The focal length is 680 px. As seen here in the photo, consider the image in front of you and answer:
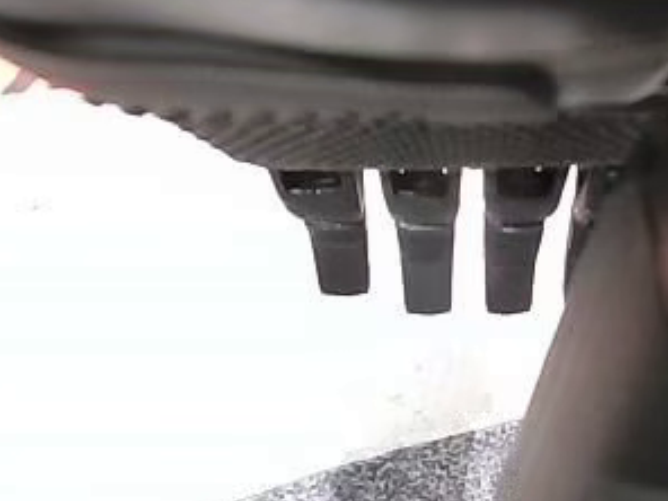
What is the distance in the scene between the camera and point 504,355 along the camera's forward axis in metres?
0.532

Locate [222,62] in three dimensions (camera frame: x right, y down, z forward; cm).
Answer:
(-0.9, -1.6, 6.5)

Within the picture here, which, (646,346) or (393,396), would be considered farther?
(393,396)

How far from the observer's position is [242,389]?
0.543 metres

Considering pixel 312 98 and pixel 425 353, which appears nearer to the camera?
pixel 312 98

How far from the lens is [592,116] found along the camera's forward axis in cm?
6.6

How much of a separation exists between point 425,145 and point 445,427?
18.19 inches

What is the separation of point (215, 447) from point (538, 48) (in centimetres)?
50.8

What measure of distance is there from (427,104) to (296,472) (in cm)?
48.1

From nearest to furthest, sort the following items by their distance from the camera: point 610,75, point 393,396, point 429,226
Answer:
point 610,75, point 429,226, point 393,396

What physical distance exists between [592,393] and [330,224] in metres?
0.073

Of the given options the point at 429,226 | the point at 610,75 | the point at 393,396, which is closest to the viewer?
the point at 610,75

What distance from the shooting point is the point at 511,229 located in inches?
5.72

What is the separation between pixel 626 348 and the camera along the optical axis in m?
0.069

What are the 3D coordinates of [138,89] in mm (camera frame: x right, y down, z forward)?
(-17, -15, 71)

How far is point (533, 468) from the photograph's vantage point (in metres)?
0.087

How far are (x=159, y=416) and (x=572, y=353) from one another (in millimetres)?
502

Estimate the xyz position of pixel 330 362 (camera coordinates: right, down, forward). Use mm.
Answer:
(-2, 88, 545)

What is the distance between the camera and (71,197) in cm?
63.8

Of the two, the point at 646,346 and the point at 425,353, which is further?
the point at 425,353

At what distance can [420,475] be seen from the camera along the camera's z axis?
0.499 meters

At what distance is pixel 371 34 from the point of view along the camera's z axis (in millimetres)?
59
